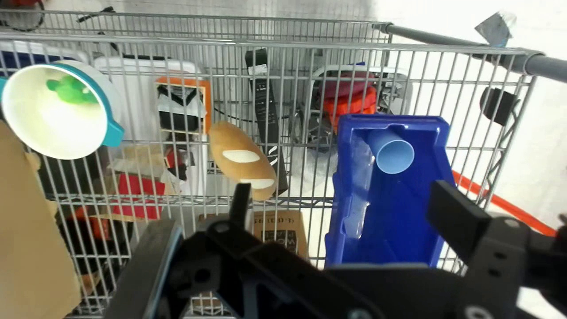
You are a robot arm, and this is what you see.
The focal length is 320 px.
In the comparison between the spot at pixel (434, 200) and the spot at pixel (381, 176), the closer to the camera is the spot at pixel (434, 200).
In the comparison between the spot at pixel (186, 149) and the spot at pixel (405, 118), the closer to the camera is the spot at pixel (405, 118).
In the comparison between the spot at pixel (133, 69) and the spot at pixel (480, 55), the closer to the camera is the spot at pixel (480, 55).
